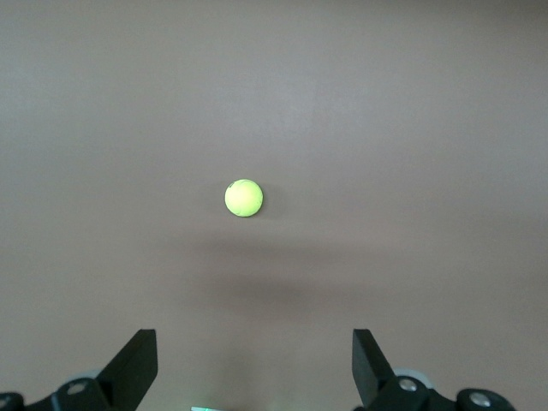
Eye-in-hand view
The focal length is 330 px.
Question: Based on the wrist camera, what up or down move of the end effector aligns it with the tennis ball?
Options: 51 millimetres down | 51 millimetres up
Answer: 51 millimetres up

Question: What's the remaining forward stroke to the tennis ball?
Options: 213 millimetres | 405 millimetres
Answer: 405 millimetres

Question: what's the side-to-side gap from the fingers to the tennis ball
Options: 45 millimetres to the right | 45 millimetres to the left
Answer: 45 millimetres to the left

